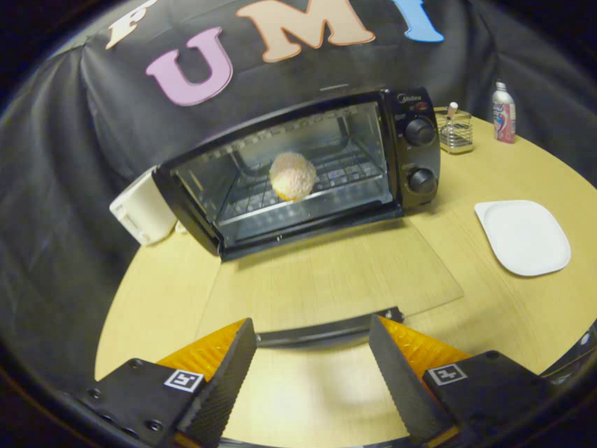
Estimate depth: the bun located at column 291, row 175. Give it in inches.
Roughly 10.0 inches.
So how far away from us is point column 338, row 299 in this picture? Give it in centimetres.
Somewhere near 22.9 centimetres.
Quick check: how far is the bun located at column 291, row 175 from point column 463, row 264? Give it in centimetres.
That's roughly 22.9 centimetres.
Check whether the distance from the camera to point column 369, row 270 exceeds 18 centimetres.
Yes.
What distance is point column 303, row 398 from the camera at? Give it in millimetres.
148 millimetres, roughly.
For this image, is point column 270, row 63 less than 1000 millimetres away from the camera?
Yes.
